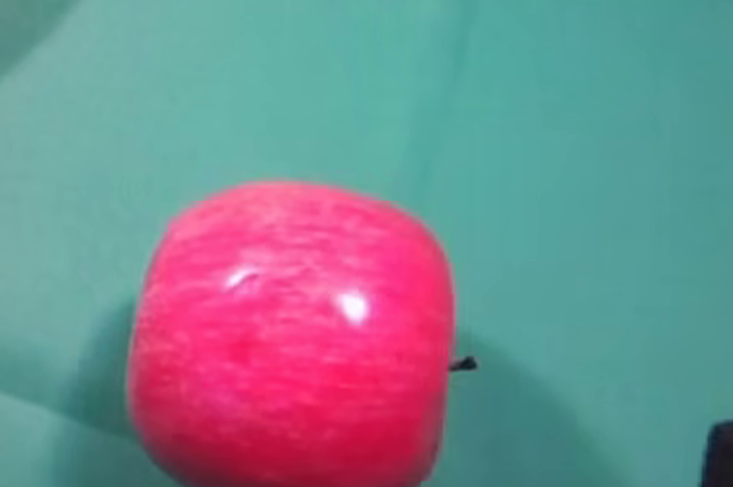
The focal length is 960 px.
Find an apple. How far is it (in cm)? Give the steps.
Position in the image: (291, 357)
Endpoints: (135, 329), (448, 370)
Size in pixels = √((448 − 135)² + (370 − 329)²) = 316 px
Actual size ≈ 6.5 cm
Depth = focal length × actual size ÷ size in pixels = 960 × 6.5 ÷ 316 = 19.7 cm
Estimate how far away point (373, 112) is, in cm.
28.7
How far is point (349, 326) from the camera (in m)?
0.19
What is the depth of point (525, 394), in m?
0.26
